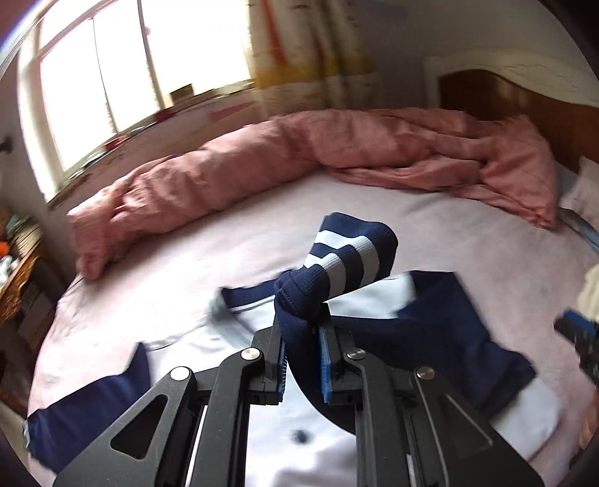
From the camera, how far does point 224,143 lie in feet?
2.150

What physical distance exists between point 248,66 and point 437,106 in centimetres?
102.1

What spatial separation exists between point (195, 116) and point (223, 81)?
0.271m

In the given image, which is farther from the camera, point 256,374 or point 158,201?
point 158,201

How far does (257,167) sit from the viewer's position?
26.48 inches

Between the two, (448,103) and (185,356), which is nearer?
(185,356)

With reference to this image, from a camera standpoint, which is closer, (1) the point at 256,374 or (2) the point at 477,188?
(1) the point at 256,374

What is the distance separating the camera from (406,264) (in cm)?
35.4

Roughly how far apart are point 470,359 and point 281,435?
0.237 m

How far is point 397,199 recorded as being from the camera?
0.513 meters

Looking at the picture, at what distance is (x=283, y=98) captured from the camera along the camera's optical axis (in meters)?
0.757

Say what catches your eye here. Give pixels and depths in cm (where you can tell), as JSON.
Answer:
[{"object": "jacket", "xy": [415, 346]}, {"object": "rumpled pink duvet", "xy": [300, 157], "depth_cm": 71.6}, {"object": "bed", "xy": [225, 247], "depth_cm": 50.6}, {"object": "window", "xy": [131, 67]}]

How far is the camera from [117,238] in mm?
566

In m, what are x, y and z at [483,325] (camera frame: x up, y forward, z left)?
(-0.102, 0.225, -0.252)

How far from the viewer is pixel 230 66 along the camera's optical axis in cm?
81.3

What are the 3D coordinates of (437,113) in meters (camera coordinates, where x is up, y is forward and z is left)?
(0.453, 0.556, -0.463)

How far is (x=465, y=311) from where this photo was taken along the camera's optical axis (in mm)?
249

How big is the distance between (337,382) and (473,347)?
0.256 meters
